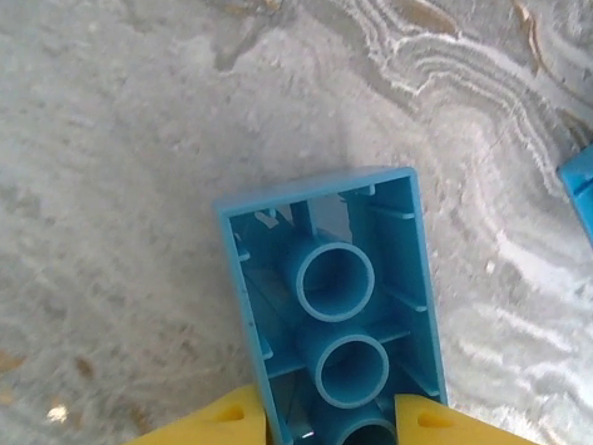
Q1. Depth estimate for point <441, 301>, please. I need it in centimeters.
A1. about 11.0 centimeters

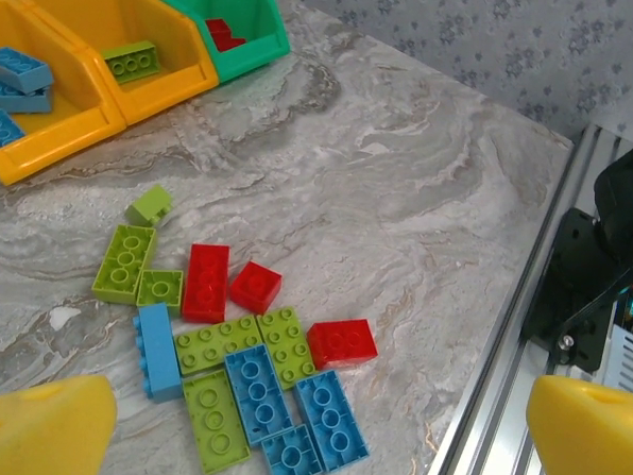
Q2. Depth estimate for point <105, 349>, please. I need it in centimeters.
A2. about 31.0 centimeters

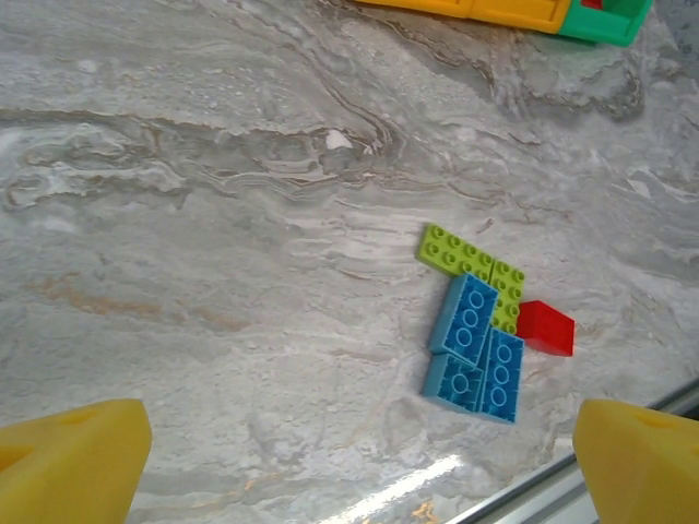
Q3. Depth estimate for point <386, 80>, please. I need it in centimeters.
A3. about 38.4 centimeters

